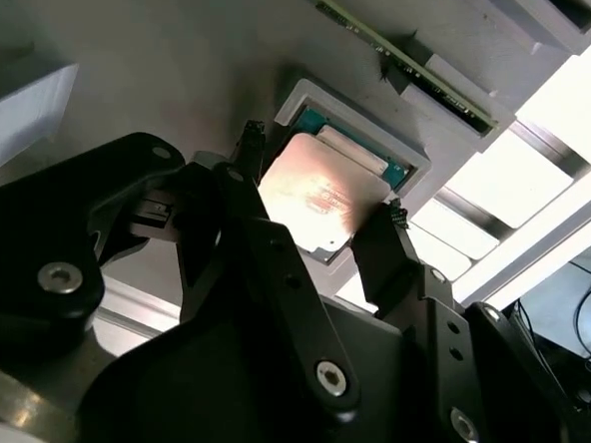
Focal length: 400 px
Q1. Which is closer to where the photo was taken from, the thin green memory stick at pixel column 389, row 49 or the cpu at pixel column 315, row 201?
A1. thin green memory stick

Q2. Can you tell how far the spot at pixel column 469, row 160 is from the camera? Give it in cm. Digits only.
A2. 16

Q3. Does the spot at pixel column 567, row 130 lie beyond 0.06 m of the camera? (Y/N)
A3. Y

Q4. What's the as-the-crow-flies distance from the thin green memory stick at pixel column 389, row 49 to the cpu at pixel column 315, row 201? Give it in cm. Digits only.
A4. 6

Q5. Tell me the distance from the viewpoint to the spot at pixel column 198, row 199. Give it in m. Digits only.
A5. 0.11

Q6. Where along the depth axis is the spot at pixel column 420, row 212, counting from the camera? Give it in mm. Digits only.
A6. 178

